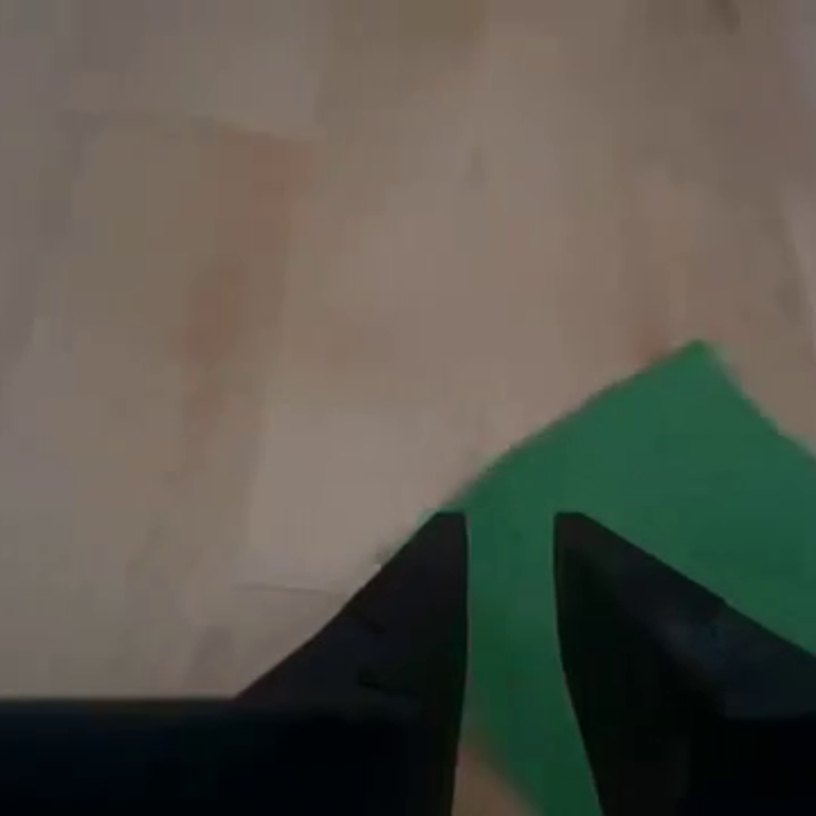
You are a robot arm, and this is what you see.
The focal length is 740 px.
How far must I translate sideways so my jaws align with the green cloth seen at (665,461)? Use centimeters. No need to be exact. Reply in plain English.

The sideways correction needed to align the end effector with the green cloth seen at (665,461) is 4 centimeters right.

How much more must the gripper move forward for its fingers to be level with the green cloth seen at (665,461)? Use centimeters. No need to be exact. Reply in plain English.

The forward offset of the green cloth seen at (665,461) from the gripper's fingertips along the tool axis is 4 centimeters.

